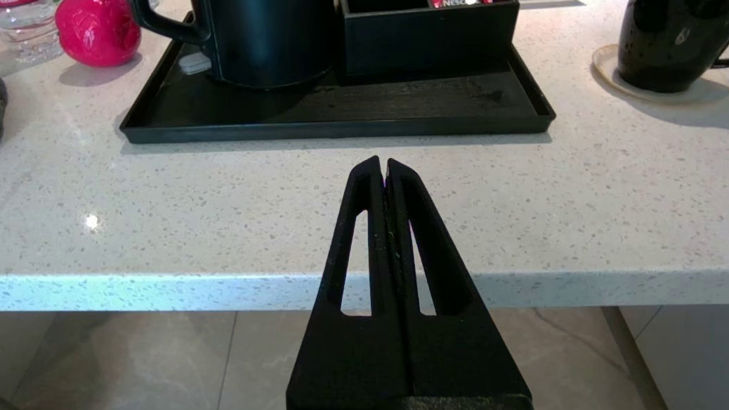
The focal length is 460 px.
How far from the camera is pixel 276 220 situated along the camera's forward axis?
1.045 ft

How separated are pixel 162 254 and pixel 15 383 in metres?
1.145

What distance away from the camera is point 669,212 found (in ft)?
1.058

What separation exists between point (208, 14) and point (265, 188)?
0.561 ft

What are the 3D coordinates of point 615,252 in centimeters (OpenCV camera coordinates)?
(16.0, 3.0, 29.8)

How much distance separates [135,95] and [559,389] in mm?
1082

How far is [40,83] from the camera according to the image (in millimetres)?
449

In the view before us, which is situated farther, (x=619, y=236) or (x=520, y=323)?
(x=520, y=323)

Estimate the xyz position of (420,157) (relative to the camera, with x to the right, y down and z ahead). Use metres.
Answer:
(0.044, -0.038, 0.367)

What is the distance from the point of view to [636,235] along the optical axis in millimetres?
308

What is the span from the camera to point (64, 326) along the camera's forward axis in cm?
118.4

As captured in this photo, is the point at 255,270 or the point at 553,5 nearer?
the point at 255,270

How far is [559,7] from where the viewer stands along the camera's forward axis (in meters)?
0.572

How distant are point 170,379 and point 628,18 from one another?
1.147 metres

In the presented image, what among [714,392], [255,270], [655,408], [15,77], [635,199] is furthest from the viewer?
[655,408]

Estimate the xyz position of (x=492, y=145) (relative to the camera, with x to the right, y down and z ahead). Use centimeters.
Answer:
(10.3, -4.8, 37.6)

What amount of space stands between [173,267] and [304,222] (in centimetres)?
9.0

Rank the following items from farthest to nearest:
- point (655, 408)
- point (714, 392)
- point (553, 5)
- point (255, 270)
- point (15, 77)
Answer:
point (655, 408)
point (714, 392)
point (553, 5)
point (15, 77)
point (255, 270)

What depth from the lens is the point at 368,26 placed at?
0.415 meters

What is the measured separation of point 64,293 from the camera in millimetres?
292

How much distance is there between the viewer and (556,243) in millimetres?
304

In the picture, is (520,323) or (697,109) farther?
(520,323)

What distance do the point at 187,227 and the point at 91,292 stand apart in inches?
2.90
